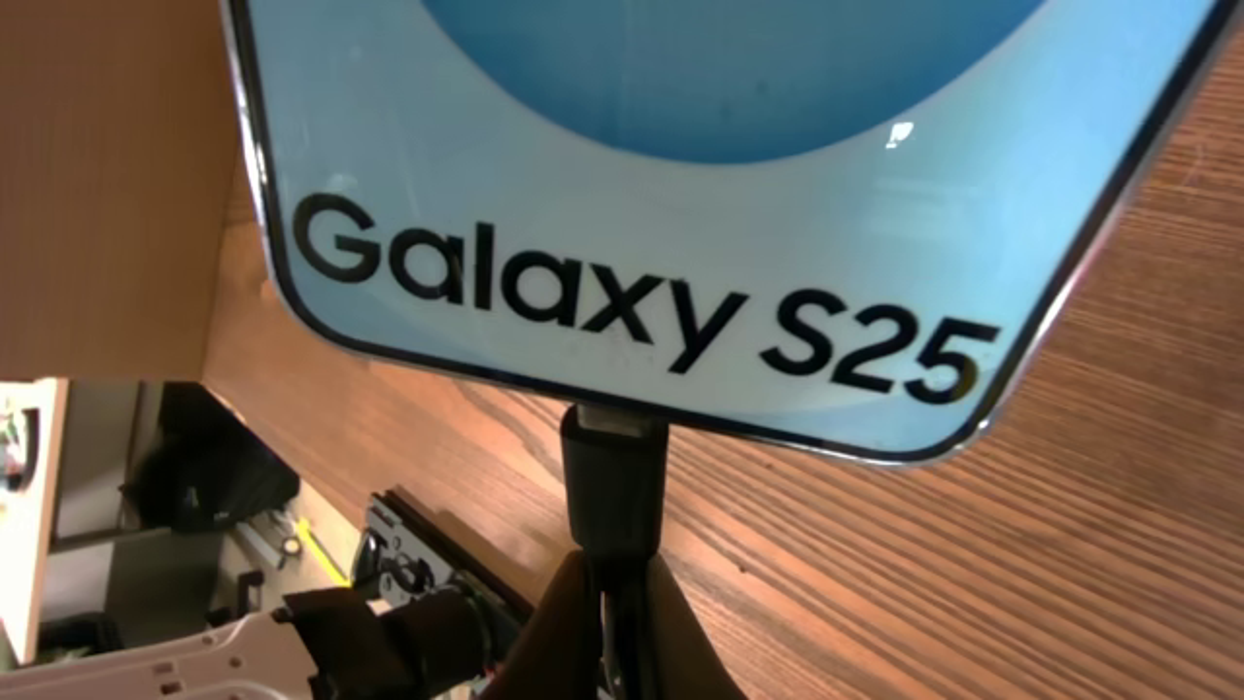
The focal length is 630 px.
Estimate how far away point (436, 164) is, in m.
0.05
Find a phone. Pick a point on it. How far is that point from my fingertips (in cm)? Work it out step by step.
Where the fingertips would meet: pixel (614, 580), depth ≈ 9.5 cm
Phone: pixel (724, 214), depth ≈ 4.9 cm
Forward = object depth - fingertip depth = 4.9 - 9.5 = -4.6 cm
Right of the fingertips ≈ 0.9 cm
Down from the fingertips ≈ -4.5 cm
Straight-line distance = √(forward² + right² + down²) = √((-4.6)² + 0.9² + (-4.5)²) = 6.5 cm
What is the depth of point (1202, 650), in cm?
23.9
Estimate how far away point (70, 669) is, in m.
0.26
